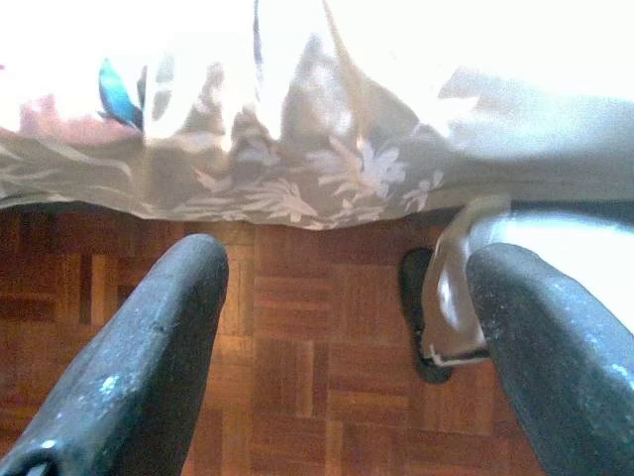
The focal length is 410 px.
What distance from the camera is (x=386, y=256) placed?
26.10 inches

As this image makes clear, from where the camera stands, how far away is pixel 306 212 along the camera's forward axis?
37.5 cm

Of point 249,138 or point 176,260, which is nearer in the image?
point 176,260

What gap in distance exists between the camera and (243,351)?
28.01 inches

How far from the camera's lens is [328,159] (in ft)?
0.882

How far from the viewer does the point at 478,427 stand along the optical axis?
0.667 metres

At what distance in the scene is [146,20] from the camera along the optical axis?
0.725 ft

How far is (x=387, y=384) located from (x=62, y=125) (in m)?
0.613

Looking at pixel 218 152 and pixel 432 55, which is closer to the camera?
pixel 432 55

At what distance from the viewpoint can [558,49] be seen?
0.192 m

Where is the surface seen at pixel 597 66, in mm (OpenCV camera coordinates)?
(136, -83, 192)

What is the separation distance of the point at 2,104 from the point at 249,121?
0.460ft

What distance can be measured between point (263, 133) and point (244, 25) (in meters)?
0.058

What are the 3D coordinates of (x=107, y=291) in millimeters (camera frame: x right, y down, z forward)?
(-397, 99, 751)

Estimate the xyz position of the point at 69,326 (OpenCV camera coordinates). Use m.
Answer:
(-0.479, 0.170, 0.768)

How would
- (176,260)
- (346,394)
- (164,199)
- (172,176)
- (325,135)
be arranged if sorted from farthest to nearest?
1. (346,394)
2. (164,199)
3. (172,176)
4. (325,135)
5. (176,260)

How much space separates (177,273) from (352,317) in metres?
0.622

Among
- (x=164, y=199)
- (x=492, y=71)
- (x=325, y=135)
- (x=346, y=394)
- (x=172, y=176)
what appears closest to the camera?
(x=492, y=71)

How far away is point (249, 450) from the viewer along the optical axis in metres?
0.724

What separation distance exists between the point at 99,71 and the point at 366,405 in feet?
2.092

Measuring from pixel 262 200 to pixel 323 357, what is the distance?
0.414 meters

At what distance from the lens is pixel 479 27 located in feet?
0.643

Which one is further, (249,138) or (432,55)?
(249,138)
